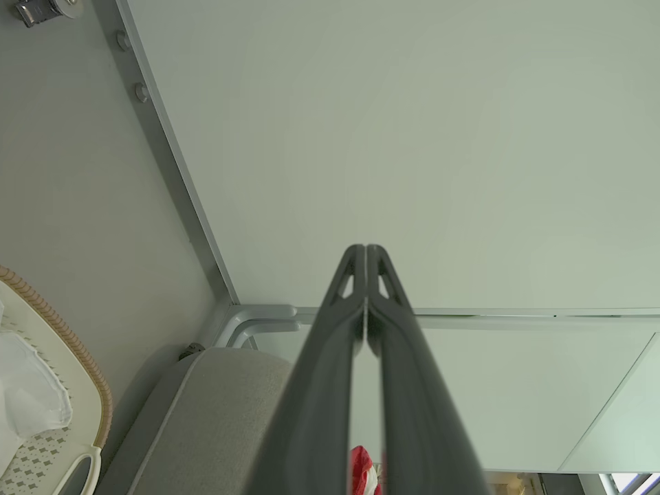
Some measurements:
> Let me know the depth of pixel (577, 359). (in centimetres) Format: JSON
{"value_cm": 82.7}
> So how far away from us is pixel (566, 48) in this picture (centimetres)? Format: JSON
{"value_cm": 46.2}
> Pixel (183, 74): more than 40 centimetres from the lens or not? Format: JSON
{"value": true}
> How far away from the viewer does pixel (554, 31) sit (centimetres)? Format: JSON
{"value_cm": 45.3}
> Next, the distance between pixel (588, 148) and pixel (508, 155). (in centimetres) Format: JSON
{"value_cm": 13.4}
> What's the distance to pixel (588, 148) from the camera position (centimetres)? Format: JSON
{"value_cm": 53.8}
